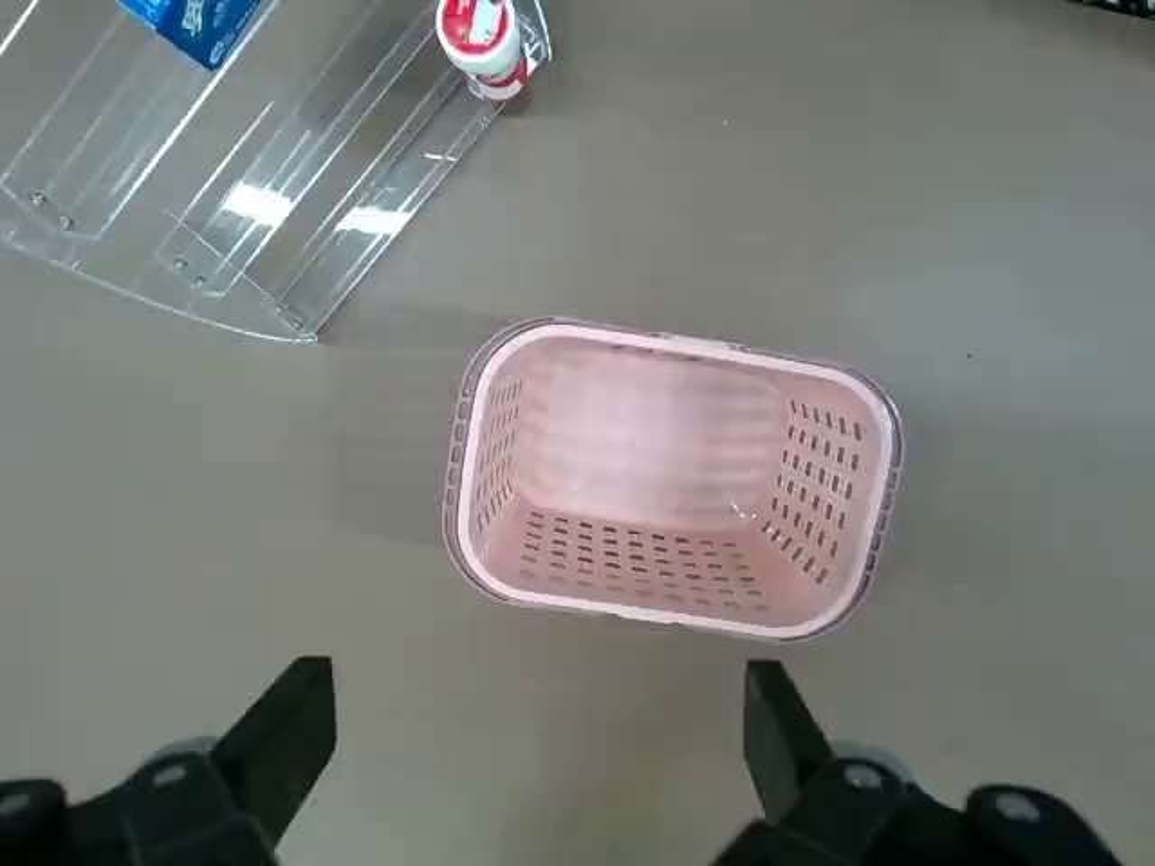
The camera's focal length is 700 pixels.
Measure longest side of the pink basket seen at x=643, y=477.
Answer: I'd guess 29.9 cm.
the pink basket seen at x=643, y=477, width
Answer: The pink basket seen at x=643, y=477: about 19.8 cm.
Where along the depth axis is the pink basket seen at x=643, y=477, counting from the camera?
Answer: About 64.4 cm.
